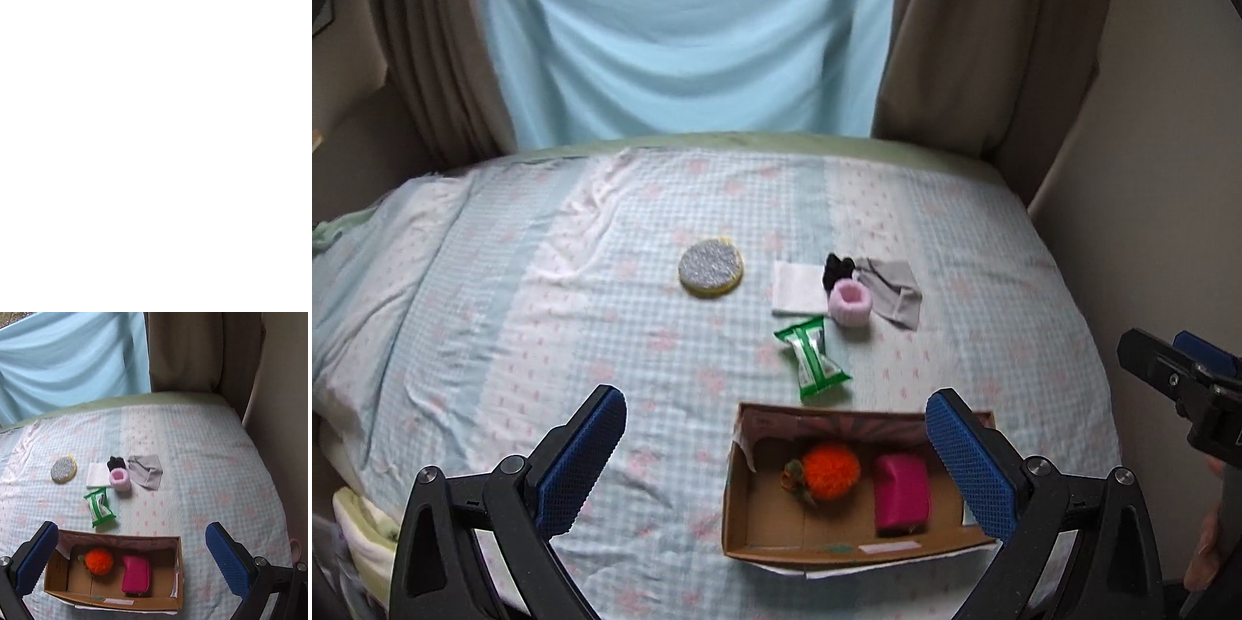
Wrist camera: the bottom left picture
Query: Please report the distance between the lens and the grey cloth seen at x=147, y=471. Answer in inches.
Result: 22.2
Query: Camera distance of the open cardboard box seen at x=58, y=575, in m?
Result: 0.319
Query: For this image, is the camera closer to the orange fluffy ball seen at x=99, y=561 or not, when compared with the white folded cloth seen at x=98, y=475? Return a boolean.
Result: True
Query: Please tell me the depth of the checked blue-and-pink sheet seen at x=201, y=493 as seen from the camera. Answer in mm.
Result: 508
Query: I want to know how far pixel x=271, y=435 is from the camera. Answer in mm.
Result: 689
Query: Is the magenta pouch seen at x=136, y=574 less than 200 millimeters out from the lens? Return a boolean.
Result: False
